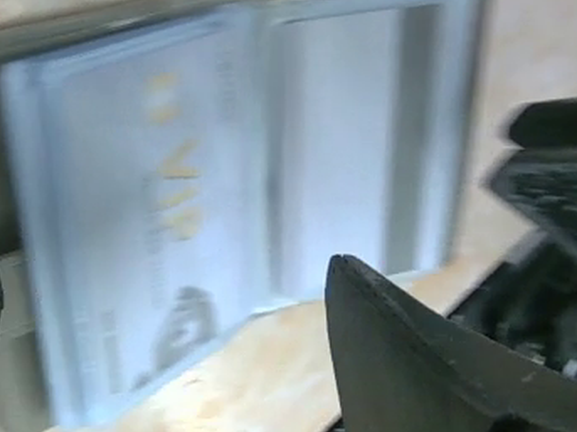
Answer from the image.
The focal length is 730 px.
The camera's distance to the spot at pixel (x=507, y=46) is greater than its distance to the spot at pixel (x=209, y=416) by 4.5 cm.
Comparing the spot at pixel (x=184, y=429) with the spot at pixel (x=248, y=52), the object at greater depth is the spot at pixel (x=184, y=429).
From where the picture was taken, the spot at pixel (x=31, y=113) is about 13.6 cm away.
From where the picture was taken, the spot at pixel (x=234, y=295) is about 20.2 cm away.
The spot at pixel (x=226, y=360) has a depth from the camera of 23.4 cm.
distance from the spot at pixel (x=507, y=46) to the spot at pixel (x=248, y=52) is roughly 14.2 cm
